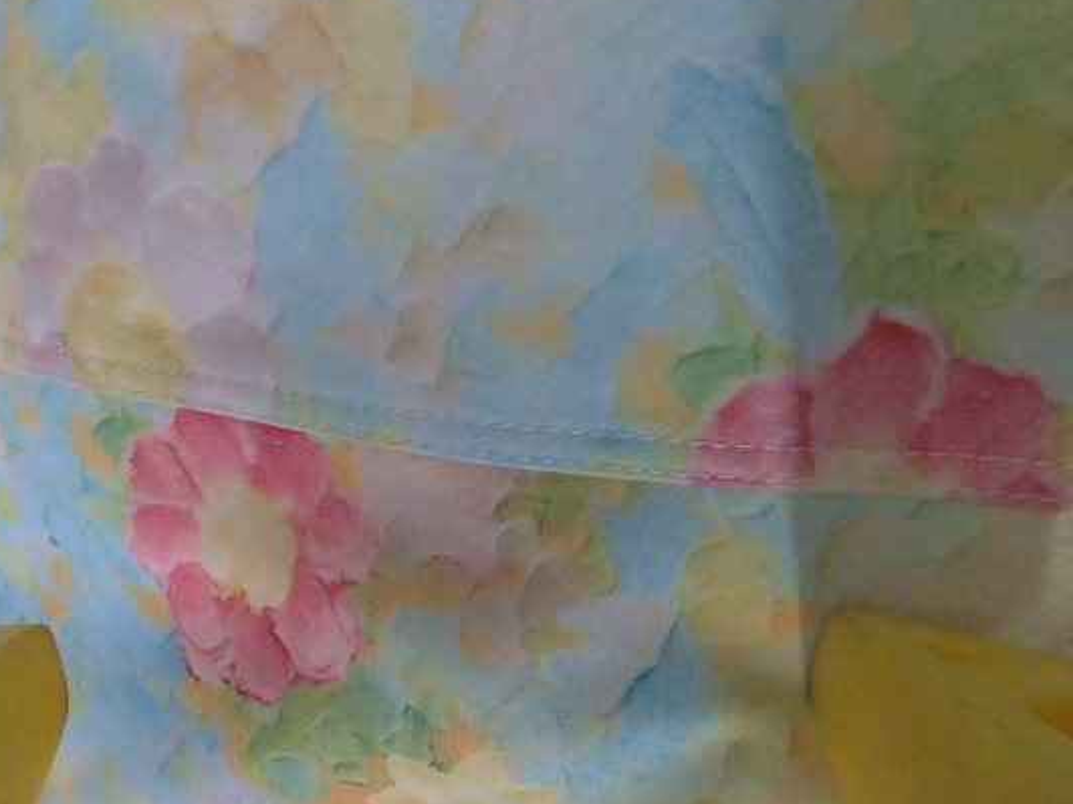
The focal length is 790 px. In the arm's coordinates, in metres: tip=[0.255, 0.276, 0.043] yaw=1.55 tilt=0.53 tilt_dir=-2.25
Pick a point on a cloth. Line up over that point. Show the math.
Cloth: at (416, 309)
Going straight down, the gripper lands at: (490, 600)
Error right in the image ≈ -0.010 m
Error up in the image ≈ 0.040 m
Image right, in the arm's axes = (cos(yaw), sin(yaw)) = (cos(1.55), sin(1.55)) = (0.021, 1.000)
Image up, in the arm's axes = (-sin(yaw), cos(yaw)) = (-1.000, 0.021)
Move = error right * image right + error up * image up = -0.010 * (0.021, 1.000) + 0.040 * (-1.000, 0.021) = (-0.040, -0.009) m
Goal = tip + move = (0.255, 0.276) + (-0.040, -0.009) = (0.215, 0.267) m
Distance to move = sqrt((-0.040)^2 + (-0.009)^2) = 0.041 m
Already lined up (within 0.02 m)? 0.041 >= 0.02, so no
